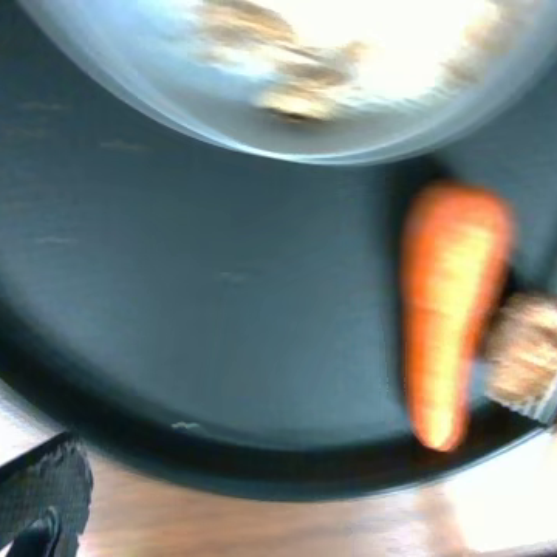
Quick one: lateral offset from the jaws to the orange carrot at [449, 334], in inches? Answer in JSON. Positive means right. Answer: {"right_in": 1.9}
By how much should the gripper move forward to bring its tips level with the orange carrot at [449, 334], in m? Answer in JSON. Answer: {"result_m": 0.110}
